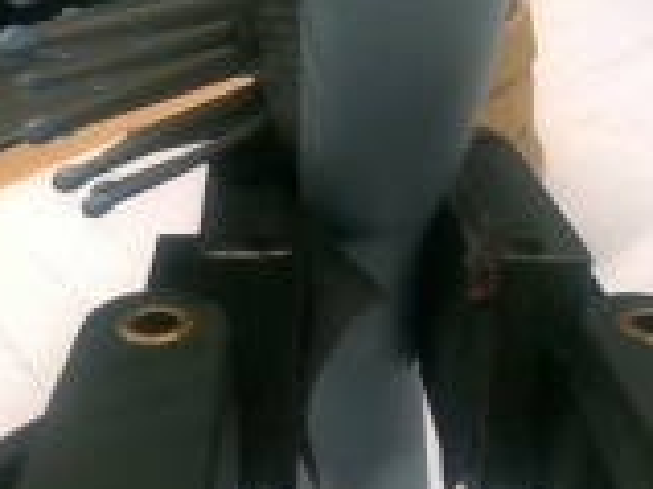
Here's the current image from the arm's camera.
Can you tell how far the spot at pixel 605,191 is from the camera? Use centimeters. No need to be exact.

Roughly 32 centimeters.

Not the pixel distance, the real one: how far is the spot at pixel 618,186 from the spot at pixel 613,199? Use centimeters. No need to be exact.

roughly 1 centimeter

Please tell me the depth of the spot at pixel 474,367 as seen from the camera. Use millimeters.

87 millimeters, roughly.

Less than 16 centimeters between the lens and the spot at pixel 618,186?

Nope.

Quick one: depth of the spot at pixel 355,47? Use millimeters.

I'd say 82 millimeters.

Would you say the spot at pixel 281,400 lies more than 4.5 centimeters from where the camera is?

Yep.

